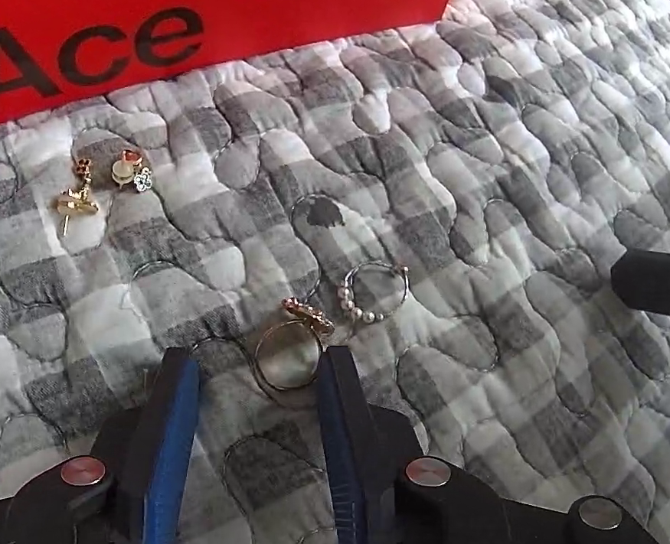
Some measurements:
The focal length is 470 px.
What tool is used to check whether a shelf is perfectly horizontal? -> A spirit level
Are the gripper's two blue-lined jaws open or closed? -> Open
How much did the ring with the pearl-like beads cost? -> The photo can't show what the ring cost, so I can't tell.
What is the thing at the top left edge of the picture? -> It is a red object with large black letters on it, perhaps a box.
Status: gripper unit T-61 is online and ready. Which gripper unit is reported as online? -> The unit reported as online is T-61.
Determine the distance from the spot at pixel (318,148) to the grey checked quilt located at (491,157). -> Approximately 5.6 centimeters.
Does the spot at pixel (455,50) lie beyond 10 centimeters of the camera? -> Yes.
